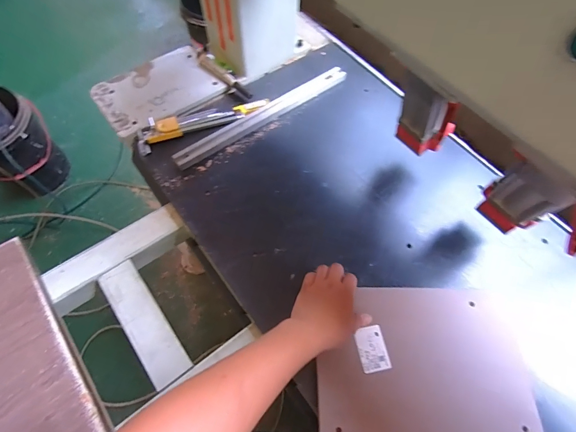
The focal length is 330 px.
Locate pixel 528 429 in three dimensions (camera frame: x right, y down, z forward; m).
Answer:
(0.324, 0.288, 0.441)

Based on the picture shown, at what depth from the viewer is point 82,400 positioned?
0.447 meters

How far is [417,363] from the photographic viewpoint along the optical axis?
49.6cm

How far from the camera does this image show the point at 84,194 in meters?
1.505

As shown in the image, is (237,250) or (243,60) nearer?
(237,250)

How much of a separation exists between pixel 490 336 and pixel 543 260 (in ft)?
0.558

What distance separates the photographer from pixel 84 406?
444 millimetres

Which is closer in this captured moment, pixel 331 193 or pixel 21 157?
pixel 331 193

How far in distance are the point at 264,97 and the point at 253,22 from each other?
5.50 inches

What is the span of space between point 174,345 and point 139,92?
530 mm

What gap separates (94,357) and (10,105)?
41.11 inches

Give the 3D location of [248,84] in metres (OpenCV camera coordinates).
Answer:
(-0.087, -0.287, 0.714)

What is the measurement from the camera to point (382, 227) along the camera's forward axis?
56.0 centimetres

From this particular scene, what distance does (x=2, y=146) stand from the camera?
119.3cm

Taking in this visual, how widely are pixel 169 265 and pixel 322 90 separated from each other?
38.56 inches

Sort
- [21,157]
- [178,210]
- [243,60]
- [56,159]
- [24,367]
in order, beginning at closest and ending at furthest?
1. [24,367]
2. [178,210]
3. [243,60]
4. [21,157]
5. [56,159]

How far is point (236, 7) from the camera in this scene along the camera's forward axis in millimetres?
598

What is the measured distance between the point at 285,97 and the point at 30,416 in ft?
2.236

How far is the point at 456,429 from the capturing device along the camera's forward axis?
45.8cm

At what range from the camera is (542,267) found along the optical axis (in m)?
0.550

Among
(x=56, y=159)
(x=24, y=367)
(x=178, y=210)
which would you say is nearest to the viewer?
(x=24, y=367)

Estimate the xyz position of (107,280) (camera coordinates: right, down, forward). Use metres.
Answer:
(-0.308, 0.109, 0.557)

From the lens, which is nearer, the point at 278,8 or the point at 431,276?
the point at 431,276
